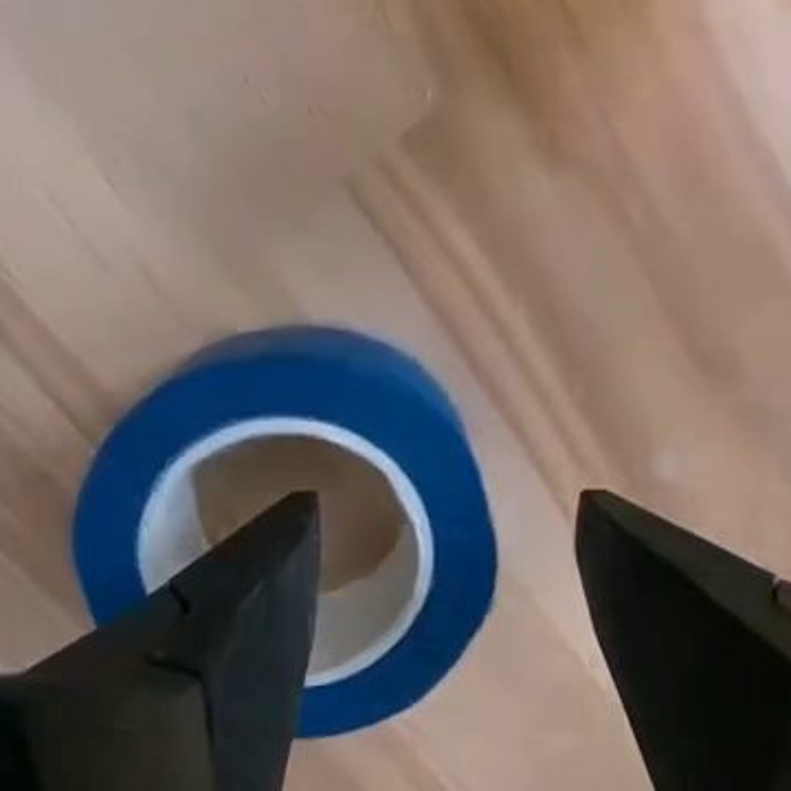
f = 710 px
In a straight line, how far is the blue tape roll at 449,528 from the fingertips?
Estimated at 0.6cm.
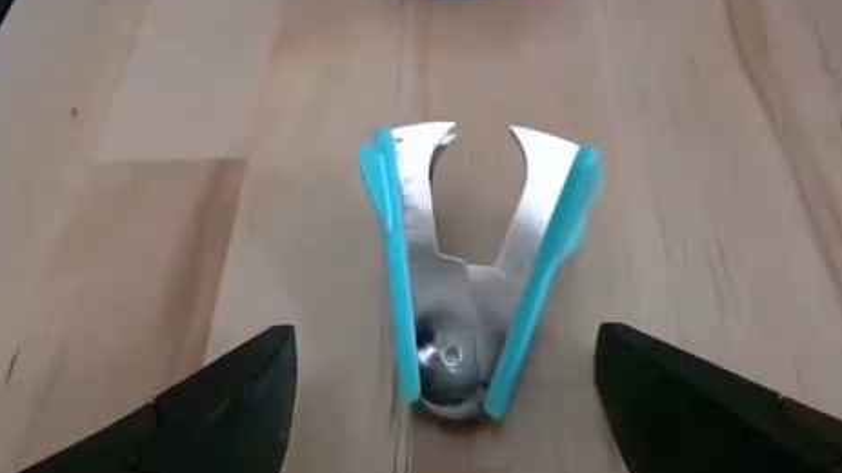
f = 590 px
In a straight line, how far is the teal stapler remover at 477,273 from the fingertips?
Estimated at 1.4cm.
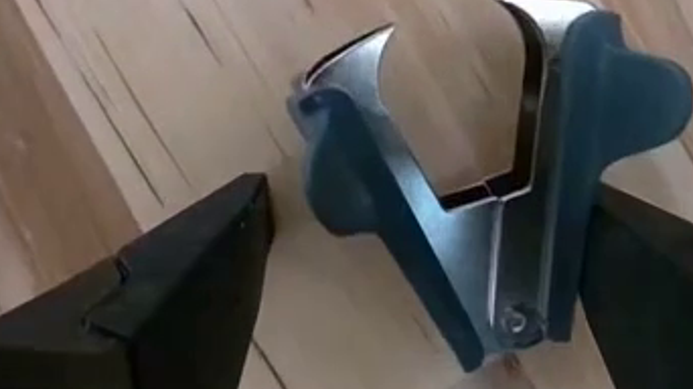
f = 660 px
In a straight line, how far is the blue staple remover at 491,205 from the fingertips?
Estimated at 1.7cm.
